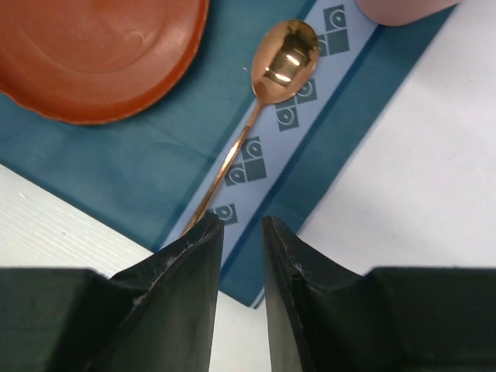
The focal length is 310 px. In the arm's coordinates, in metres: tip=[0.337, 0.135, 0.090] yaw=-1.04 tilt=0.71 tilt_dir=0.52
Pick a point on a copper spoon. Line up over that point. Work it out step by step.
Copper spoon: at (283, 63)
Spot straight below the gripper: (242, 193)
Offset right in the image ≈ 0.026 m
Offset up in the image ≈ 0.088 m
Image right, in the arm's axes = (cos(yaw), sin(yaw)) = (cos(-1.04), sin(-1.04)) = (0.506, -0.862)
Image up, in the arm's axes = (-sin(yaw), cos(yaw)) = (0.862, 0.506)
Move = offset right * image right + offset up * image up = 0.026 * (0.506, -0.862) + 0.088 * (0.862, 0.506) = (0.089, 0.022) m
New position = tip + move = (0.337, 0.135) + (0.089, 0.022) = (0.426, 0.157) m
Length of the move = sqrt(0.089^2 + 0.022^2) = 0.092 m
Lined up before moving (within 0.02 m)? 0.092 >= 0.02, so no
